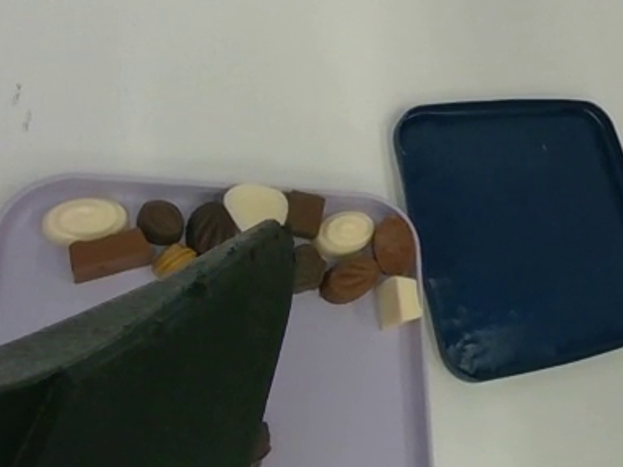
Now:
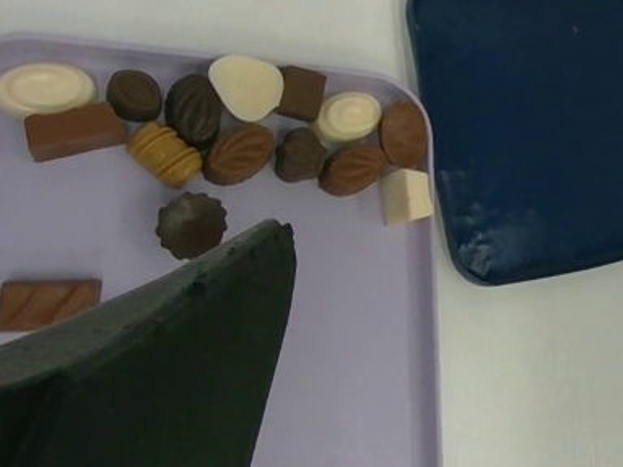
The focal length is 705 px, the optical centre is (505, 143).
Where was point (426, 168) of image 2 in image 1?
[415, 275]
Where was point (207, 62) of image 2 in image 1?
[222, 191]
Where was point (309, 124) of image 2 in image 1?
[311, 241]
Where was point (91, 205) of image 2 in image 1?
hidden
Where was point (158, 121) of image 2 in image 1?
[180, 243]
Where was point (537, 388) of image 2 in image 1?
out of view
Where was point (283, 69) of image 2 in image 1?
[288, 193]
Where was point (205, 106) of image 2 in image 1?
[221, 229]
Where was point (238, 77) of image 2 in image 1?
[249, 202]
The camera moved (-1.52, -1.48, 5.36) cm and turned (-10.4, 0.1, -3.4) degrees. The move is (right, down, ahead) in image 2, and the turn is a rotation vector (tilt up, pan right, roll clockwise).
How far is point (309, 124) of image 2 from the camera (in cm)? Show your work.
Match in image 1: (311, 241)
Lens distortion: small
With the camera's turn undone = (311, 241) rotated by (10.4, -0.1, 3.4) degrees = (309, 101)
Disparity in y = 101 - 124 = -23 px
Pixels from centre = 101 - 143 = -42 px
Depth = (focal length * move down - pixels from centre * move ahead) / disparity = (705 * (-1.48) - (-42) * 5.36) / (-23) = (-1043.4 - (-225.12)) / (-23) = -818.28 / (-23) = 35.6 cm
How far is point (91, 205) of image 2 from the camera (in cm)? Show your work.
Match in image 1: hidden, so can't triangulate
Estimated depth ~ 30.8 cm
